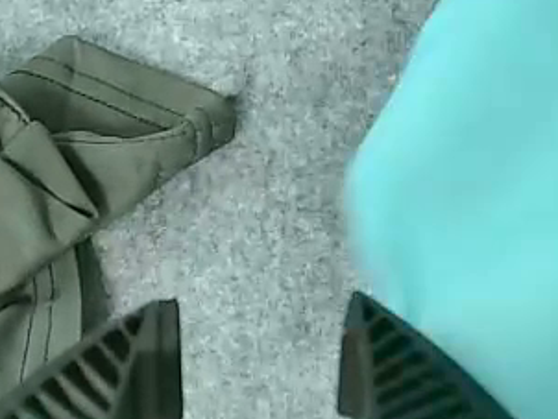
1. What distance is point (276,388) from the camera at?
10.7 in.
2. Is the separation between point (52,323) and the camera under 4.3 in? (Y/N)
N.
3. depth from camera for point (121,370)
4.5 in.
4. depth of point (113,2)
11.6 in.
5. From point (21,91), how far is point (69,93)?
0.6 in.
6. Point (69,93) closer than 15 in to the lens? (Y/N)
Y.
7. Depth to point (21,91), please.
10.6 in.
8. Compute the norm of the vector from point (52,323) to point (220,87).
3.8 in.
